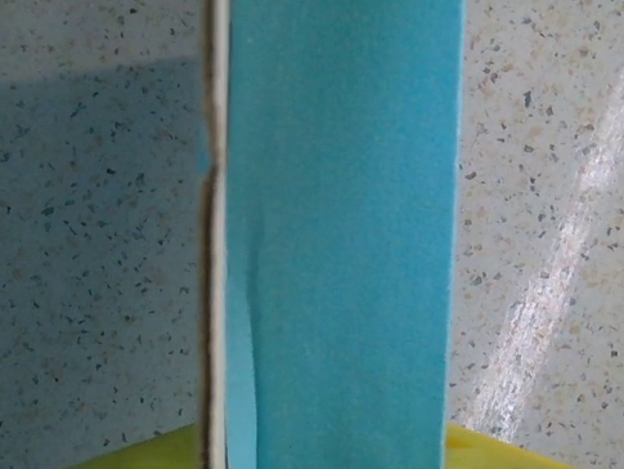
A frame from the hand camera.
To point right at the blue sheet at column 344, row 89, I need to shift 0.002 meters right and 0.064 meters up.
The range from the camera to the blue sheet is 0.055 meters.
